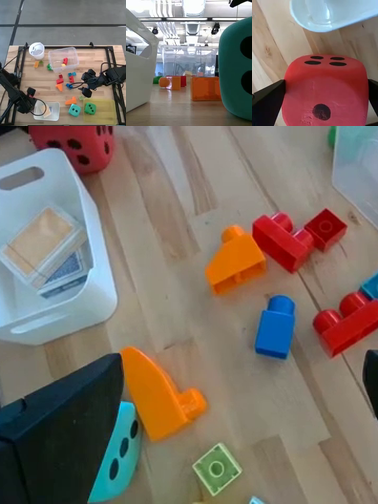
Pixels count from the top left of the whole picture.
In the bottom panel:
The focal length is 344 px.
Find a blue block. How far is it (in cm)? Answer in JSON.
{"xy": [273, 325], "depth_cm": 32.7}
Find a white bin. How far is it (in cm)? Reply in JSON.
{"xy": [27, 242], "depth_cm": 39.1}
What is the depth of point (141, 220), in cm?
42.8
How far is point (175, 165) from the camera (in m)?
0.45
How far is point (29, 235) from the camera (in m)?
0.39
